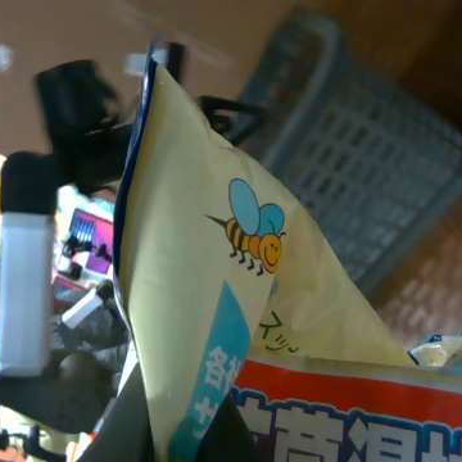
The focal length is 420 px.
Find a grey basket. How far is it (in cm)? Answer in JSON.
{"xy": [370, 158], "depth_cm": 51.3}
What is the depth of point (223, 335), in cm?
8.0
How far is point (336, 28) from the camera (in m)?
0.449
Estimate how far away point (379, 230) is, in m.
0.582
